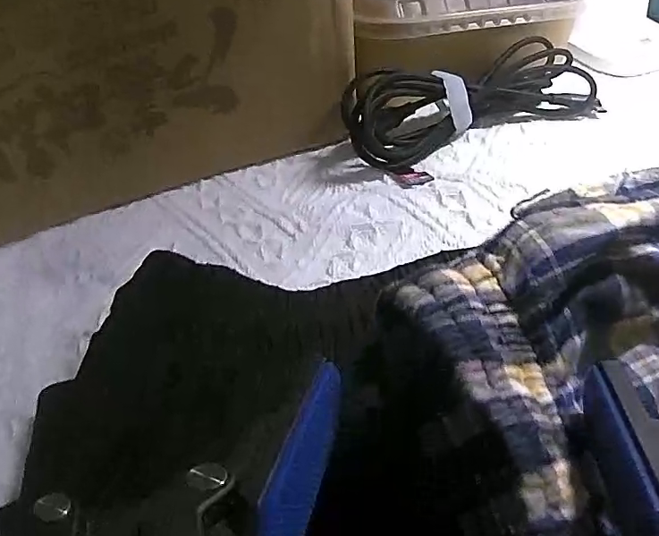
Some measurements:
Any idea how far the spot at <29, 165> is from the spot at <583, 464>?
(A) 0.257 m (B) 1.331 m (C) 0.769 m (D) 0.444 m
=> A
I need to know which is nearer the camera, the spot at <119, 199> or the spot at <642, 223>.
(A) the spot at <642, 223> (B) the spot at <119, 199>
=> A
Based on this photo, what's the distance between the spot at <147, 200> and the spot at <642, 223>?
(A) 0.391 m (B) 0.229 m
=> B
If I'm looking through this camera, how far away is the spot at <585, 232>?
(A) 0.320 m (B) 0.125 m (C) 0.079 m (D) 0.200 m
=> B
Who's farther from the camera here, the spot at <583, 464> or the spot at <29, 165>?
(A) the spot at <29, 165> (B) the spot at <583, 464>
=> A
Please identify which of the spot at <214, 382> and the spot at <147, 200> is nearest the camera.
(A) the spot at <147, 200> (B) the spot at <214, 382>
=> B
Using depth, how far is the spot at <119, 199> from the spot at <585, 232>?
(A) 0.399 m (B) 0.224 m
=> B
